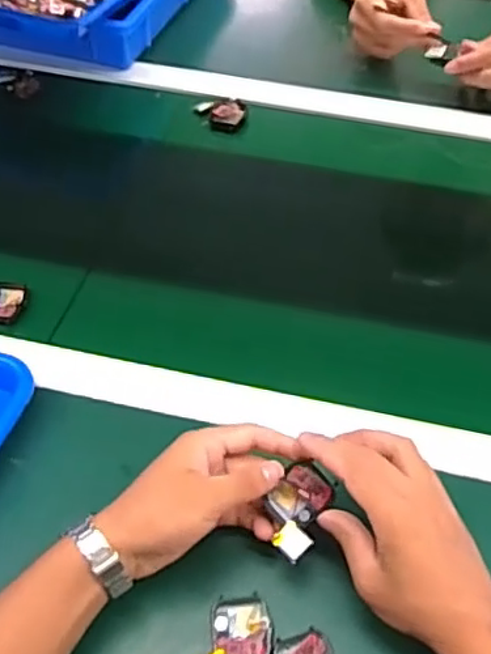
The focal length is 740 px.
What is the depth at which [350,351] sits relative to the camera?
2.915 ft

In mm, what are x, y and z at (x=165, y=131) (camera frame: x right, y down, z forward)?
(-89, -221, 862)

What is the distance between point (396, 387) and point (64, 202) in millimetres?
647

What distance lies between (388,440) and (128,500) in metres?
0.165

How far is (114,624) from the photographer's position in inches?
18.34

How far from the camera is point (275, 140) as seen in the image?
33.40 inches

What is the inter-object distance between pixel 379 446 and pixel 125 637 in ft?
0.662

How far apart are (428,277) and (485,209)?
14.2 cm

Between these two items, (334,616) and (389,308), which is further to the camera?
(389,308)

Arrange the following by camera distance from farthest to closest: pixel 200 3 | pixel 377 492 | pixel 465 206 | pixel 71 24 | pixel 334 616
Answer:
pixel 465 206 > pixel 200 3 > pixel 71 24 > pixel 334 616 > pixel 377 492

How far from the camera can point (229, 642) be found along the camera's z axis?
457mm

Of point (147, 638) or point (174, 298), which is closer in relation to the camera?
point (147, 638)

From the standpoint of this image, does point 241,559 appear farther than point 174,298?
No

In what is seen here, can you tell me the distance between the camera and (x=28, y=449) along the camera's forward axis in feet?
1.834

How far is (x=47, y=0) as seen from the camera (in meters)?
0.794

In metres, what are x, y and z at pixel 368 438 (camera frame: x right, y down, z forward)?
(0.079, 0.072, 0.464)

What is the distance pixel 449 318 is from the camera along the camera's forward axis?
128.7cm

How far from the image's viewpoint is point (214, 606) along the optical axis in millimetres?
476

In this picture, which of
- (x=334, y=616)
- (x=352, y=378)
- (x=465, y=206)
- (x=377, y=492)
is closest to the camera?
(x=377, y=492)

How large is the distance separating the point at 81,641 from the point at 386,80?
2.470 feet

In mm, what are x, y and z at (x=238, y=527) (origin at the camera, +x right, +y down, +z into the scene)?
(-4, 140, 505)

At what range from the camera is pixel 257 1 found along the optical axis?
1.034 m

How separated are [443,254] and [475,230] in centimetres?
6.5
